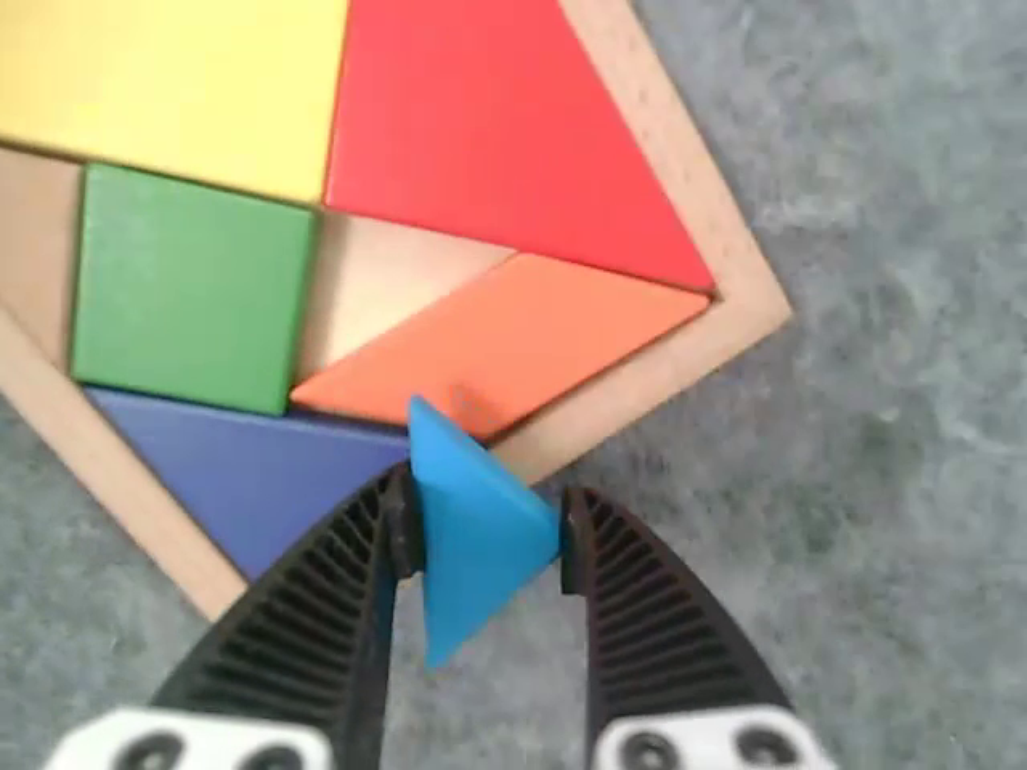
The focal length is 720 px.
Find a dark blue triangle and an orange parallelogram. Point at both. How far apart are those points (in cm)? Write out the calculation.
Dark blue triangle: pixel (241, 466), depth ≈ 12.8 cm
Orange parallelogram: pixel (515, 345), depth ≈ 12.7 cm
Offset in the image plane ≈ 5.3 cm
Depth offset = 12.8 - 12.7 = 0.1 cm
Distance = √(offset in the image plane² + depth offset²) = √(5.3² + 0.1²) = 5.3 cm
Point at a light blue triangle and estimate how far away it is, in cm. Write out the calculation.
Location: (472, 531)
Opposite edges: (423, 532), (558, 521)
Span in the image = √((558 - 423)² + (532 - 521)²) = 135 px
Physical span ≈ 2.3 cm
Depth = focal length · physical span / span in the image = 720 · 2.3 / 135 = 12.3 cm
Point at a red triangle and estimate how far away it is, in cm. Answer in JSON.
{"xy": [482, 129], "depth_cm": 11.7}
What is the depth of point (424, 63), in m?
0.114
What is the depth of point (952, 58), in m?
0.131
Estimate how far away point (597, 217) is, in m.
0.122
